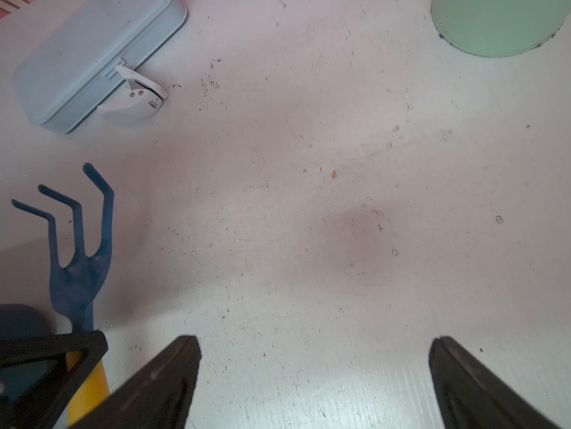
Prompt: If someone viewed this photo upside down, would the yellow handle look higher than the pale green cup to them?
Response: yes

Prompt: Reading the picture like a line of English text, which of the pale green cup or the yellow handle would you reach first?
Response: the yellow handle

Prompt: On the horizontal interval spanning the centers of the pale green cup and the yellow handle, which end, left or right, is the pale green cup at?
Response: right

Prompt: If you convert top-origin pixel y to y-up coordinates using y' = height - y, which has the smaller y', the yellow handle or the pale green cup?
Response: the yellow handle

